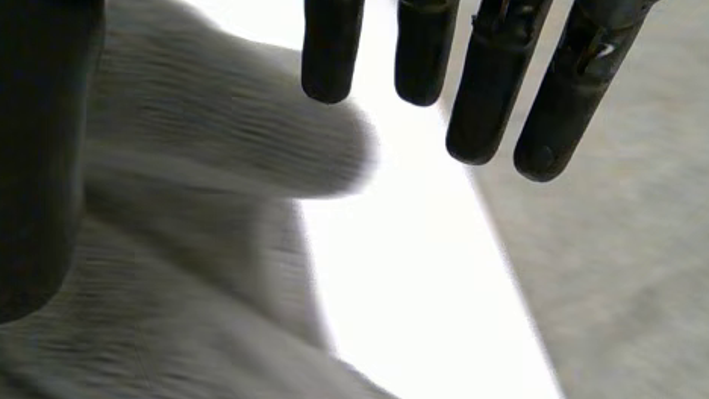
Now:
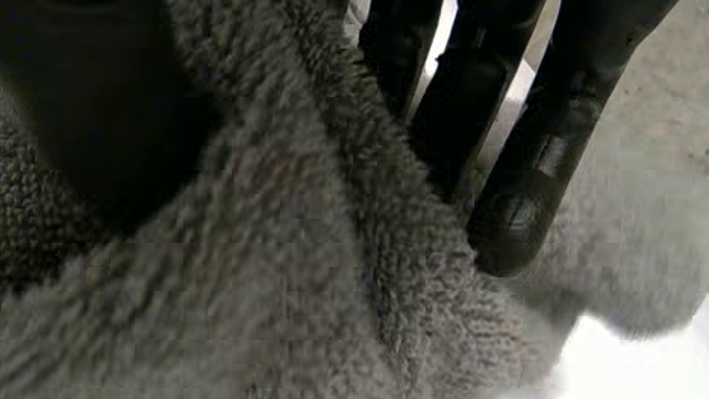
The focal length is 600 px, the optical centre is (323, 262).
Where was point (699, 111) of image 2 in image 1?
out of view
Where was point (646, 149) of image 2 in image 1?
out of view
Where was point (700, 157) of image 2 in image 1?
out of view
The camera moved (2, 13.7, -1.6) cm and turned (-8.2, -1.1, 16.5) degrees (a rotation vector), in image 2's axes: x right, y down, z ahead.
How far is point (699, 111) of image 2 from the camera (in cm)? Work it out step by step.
Same point in image 1: out of view, so can't triangulate
Depth ≈ 55.9 cm
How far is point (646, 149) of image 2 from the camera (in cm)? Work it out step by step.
Same point in image 1: out of view, so can't triangulate
Depth ≈ 59.1 cm
